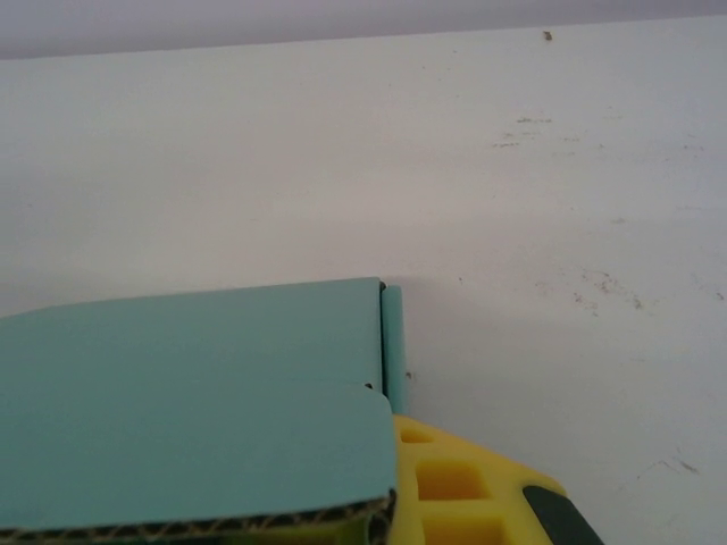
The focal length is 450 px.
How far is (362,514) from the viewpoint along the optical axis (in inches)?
2.33

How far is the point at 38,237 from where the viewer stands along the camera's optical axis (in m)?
0.27

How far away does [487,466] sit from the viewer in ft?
0.23

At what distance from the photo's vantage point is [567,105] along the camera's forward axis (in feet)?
0.97

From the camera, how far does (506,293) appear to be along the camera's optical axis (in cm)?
20.5

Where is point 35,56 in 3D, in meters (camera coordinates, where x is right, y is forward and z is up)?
(-0.330, 0.440, 0.216)

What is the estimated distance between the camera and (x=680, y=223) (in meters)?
0.22

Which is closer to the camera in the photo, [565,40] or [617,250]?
[617,250]

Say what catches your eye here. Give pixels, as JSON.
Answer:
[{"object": "box", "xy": [192, 387]}]

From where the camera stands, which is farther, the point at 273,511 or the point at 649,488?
the point at 649,488

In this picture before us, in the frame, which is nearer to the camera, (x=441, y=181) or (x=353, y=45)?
(x=441, y=181)

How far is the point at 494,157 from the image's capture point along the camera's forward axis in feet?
0.88

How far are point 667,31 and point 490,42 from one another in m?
0.13

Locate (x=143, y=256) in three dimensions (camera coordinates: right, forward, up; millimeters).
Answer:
(-125, 248, 9)

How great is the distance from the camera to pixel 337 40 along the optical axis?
39.6 centimetres

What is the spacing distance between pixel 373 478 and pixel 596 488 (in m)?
0.12

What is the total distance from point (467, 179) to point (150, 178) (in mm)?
206

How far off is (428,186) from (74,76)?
1.203 feet
